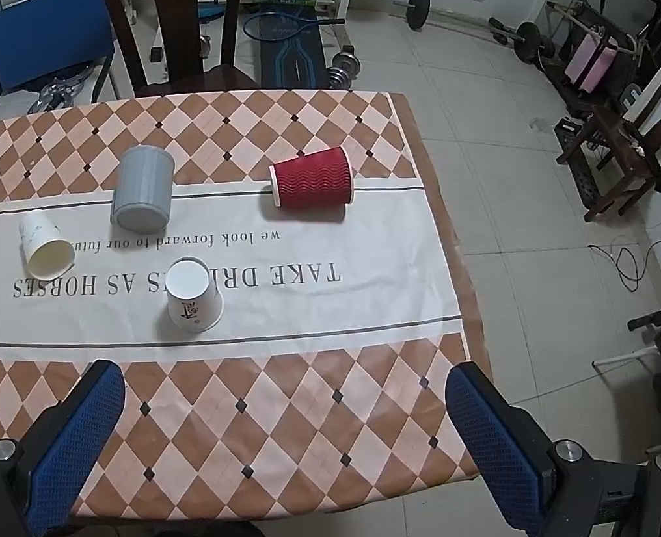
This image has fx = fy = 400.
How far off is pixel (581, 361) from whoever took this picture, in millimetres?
Pixel (581, 361) sits about 1441 mm away.

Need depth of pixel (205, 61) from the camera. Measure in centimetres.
Looks like 170.7 cm.

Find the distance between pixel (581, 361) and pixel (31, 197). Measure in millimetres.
Looks like 1900 mm.

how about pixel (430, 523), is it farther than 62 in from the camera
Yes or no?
no

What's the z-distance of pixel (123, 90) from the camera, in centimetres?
Close to 126.7 cm.

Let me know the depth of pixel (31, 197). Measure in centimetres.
Depth: 52.9 cm.

